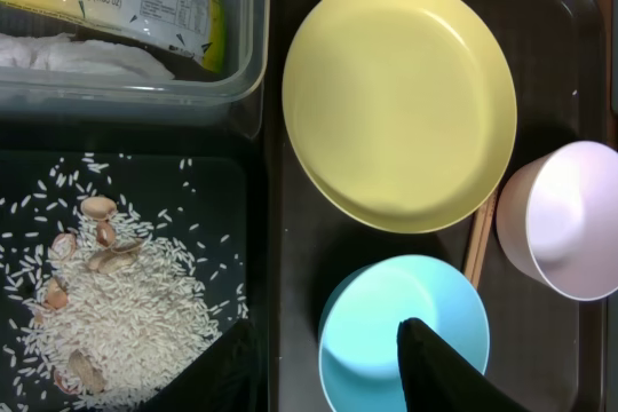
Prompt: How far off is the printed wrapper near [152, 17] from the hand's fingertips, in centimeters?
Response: It's 22.2 cm.

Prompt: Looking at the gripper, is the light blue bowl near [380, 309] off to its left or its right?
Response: My answer: right.

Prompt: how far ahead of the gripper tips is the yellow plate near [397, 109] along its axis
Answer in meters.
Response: It's 0.217 m.

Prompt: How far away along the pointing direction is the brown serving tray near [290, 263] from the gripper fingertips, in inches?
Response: 5.8 in along the approach axis.

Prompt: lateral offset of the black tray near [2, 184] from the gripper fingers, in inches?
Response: 7.4 in to the left to line up with the black tray near [2, 184].

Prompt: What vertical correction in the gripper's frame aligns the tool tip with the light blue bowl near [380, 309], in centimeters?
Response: The up/down move of the end effector in its own frame that lines it up with the light blue bowl near [380, 309] is 11.9 cm down.

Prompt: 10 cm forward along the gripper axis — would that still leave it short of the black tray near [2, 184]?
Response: yes

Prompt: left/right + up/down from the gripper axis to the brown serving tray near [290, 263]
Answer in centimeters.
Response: To line the gripper up with the brown serving tray near [290, 263] in its own frame, it should move 2.4 cm to the left and 7.9 cm down.

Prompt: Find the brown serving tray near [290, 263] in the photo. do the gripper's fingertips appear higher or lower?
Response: The gripper's fingertips are lower in the photo.

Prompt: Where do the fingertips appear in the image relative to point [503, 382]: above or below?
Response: In the image, the fingertips are above point [503, 382].

